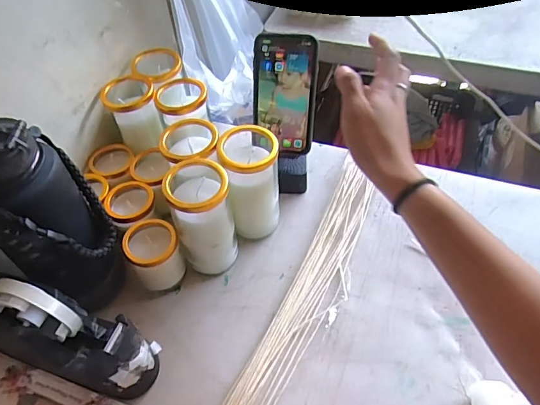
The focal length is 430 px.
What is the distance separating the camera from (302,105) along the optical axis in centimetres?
55.0

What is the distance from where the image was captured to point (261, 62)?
530 mm

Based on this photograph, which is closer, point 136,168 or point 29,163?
point 29,163

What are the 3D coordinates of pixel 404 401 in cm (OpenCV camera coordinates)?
(13.7, 20.3, 44.2)

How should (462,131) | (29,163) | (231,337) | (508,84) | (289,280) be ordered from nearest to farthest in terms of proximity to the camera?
(29,163) → (231,337) → (289,280) → (508,84) → (462,131)

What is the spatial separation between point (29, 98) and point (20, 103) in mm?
13

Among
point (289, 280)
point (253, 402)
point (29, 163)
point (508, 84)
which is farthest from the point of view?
point (508, 84)

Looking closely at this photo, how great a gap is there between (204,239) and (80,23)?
301 millimetres

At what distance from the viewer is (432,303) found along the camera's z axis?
1.683 ft

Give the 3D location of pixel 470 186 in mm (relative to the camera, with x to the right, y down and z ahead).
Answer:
(282, -22, 611)

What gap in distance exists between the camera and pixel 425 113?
110.4cm

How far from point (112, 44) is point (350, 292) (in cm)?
44.9

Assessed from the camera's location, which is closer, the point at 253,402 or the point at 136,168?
the point at 253,402

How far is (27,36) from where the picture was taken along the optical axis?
0.45 meters

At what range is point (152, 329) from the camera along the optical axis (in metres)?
0.49

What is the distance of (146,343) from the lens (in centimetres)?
43.0

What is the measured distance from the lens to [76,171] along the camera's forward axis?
1.452ft

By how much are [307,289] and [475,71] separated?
590mm

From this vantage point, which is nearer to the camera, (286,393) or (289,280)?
(286,393)

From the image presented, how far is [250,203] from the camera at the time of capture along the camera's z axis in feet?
1.73

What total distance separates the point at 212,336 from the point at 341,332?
5.78 inches

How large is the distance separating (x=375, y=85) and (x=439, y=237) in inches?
6.27

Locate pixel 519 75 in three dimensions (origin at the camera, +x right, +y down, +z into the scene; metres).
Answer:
(0.461, -0.234, 0.807)
